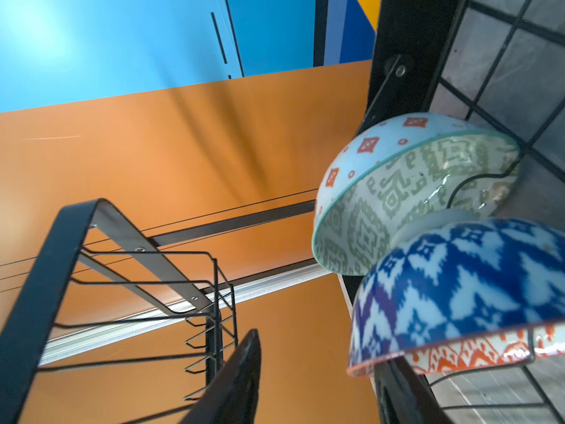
[request] The bowl at 489,277 left of the gripper? Return a boolean.
[reply] false
[request] Please tell me how far I should go up or down in the gripper frame to center on the bowl at 489,277. In inches, please.
[reply] up: 1.5in
